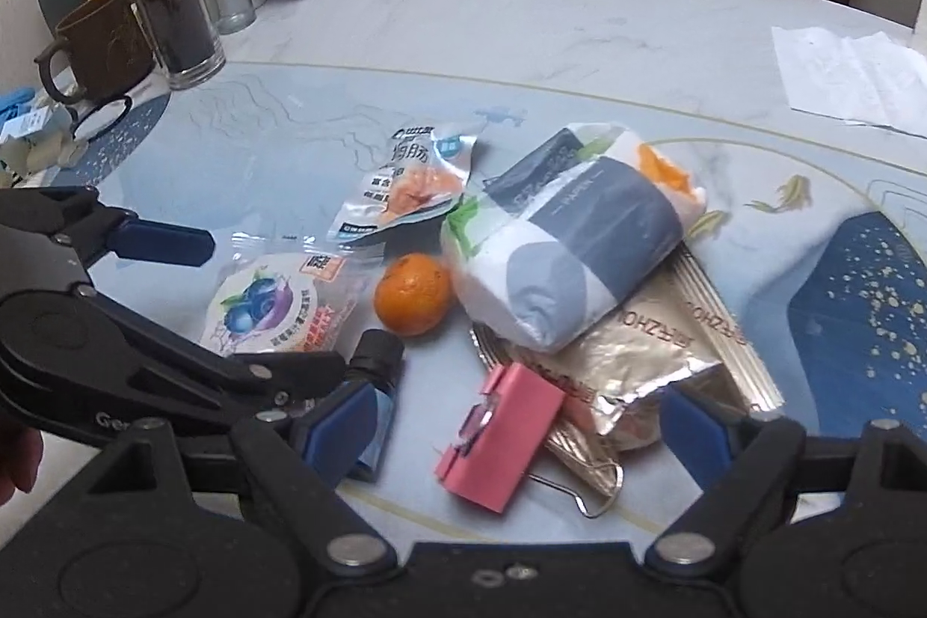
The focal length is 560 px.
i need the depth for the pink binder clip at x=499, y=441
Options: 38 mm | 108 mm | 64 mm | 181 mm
181 mm
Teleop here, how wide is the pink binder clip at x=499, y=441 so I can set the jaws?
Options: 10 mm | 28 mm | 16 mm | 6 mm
28 mm
